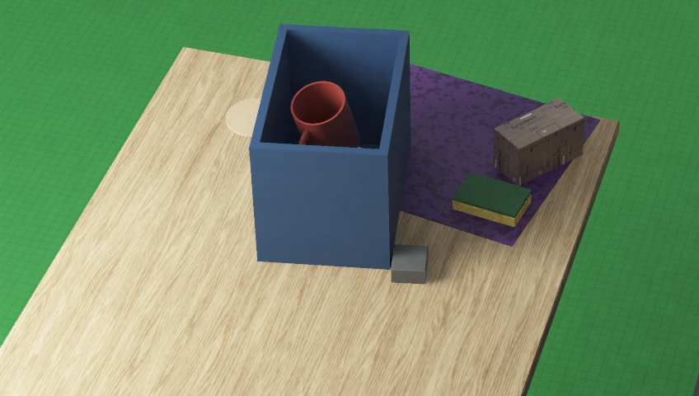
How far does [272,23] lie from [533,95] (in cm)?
66.5

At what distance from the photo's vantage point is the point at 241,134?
11.828ft

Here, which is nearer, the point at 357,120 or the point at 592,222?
the point at 357,120

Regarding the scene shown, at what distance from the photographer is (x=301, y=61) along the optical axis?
3482mm

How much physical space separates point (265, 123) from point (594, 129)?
23.46 inches

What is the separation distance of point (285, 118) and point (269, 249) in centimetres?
23.9

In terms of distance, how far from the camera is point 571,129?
3.489m

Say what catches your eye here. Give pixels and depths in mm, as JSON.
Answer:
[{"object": "block", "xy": [410, 264], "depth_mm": 3322}, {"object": "sponge", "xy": [491, 199], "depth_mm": 3429}]

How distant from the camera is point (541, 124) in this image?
11.423 feet

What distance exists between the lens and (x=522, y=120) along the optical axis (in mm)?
3492

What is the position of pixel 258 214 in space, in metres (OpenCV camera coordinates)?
(-0.134, 0.025, 3.313)

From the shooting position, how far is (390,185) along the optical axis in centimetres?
327.6

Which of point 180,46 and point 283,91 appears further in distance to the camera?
point 180,46

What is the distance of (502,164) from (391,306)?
34.4cm

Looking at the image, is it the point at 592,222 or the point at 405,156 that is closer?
the point at 405,156

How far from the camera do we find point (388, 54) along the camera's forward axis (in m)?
3.452

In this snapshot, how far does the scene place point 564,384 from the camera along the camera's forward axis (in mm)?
4378

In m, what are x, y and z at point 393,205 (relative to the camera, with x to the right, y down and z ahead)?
(0.065, 0.012, 3.347)
